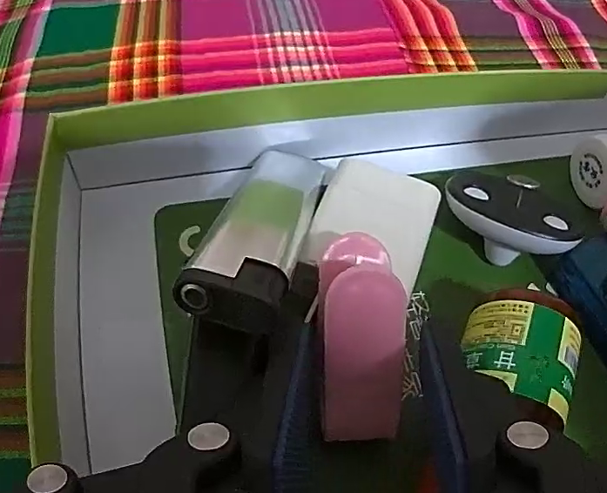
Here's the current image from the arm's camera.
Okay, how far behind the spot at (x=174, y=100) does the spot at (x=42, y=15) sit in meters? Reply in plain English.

In this image, the spot at (x=42, y=15) is behind the spot at (x=174, y=100) by roughly 0.072 metres.

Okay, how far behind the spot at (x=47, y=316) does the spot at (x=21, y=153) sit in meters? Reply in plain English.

In this image, the spot at (x=21, y=153) is behind the spot at (x=47, y=316) by roughly 0.057 metres.

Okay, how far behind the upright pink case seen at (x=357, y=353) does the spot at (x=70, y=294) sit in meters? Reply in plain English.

In this image, the spot at (x=70, y=294) is behind the upright pink case seen at (x=357, y=353) by roughly 0.027 metres.

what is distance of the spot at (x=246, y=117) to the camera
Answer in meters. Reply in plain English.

The camera is separated from the spot at (x=246, y=117) by 0.157 metres.

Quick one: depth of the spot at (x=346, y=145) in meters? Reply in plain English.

The camera sees the spot at (x=346, y=145) at a depth of 0.175 metres.

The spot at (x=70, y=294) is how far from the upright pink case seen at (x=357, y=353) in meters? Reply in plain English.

The upright pink case seen at (x=357, y=353) and the spot at (x=70, y=294) are 0.082 metres apart.

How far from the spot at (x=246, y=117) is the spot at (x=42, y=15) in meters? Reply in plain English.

The vector from the spot at (x=42, y=15) to the spot at (x=246, y=117) has a length of 0.142 metres.

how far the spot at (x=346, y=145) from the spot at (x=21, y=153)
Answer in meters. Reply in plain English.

The direct distance between the spot at (x=346, y=145) and the spot at (x=21, y=153) works out to 0.118 metres.

